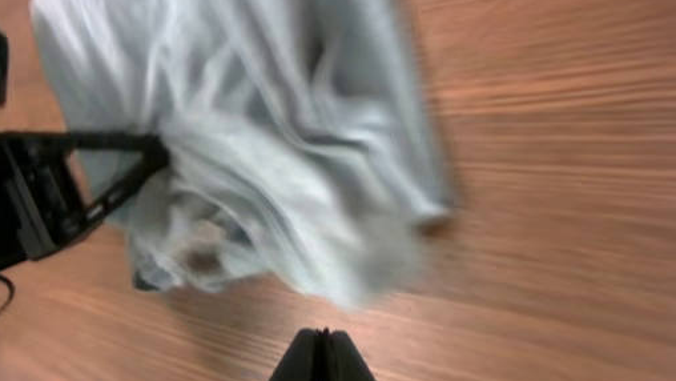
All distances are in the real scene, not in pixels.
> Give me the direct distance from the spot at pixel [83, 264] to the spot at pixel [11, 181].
7.2 inches
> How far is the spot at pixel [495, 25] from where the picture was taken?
6.2 inches
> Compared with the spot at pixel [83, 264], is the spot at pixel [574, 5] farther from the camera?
no
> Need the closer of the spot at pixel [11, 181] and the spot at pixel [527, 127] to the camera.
the spot at pixel [527, 127]
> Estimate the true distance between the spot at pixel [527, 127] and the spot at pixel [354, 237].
3.3 inches
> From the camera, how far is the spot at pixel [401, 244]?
7.6 inches
